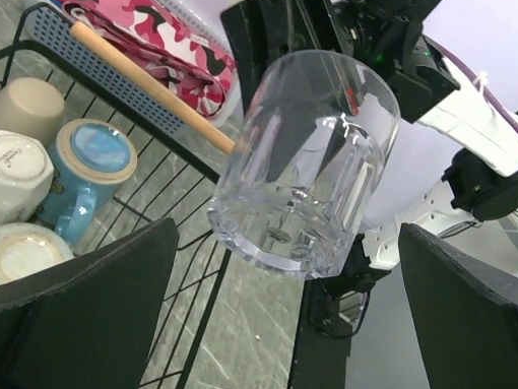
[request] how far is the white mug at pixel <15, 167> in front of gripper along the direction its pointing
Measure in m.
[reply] 0.154
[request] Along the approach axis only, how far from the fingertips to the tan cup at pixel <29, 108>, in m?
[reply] 0.231
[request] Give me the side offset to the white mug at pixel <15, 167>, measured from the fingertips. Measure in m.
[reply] left by 0.258
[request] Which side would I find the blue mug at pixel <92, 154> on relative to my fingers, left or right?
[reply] left
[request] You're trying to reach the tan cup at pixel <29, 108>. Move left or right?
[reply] left
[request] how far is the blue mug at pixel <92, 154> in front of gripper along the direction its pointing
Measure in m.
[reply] 0.203
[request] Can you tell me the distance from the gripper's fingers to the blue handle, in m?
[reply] 0.339
